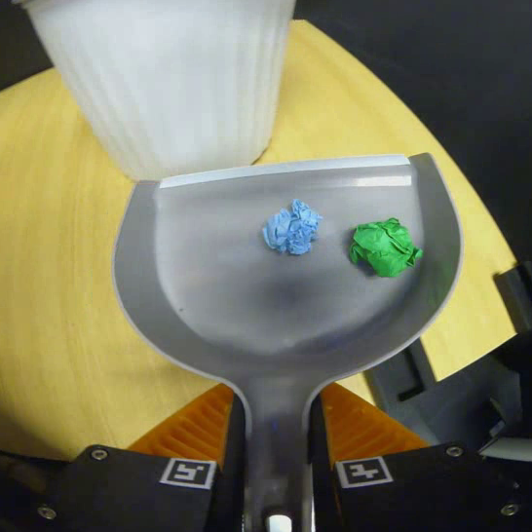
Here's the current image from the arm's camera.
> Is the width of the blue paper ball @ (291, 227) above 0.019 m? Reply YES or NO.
YES
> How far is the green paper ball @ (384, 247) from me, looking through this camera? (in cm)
15.4 cm
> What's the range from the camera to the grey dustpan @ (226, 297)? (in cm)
17.3 cm
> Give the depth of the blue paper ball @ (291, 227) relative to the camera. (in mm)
176 mm
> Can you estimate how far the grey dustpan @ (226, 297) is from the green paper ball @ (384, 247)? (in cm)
9.2 cm
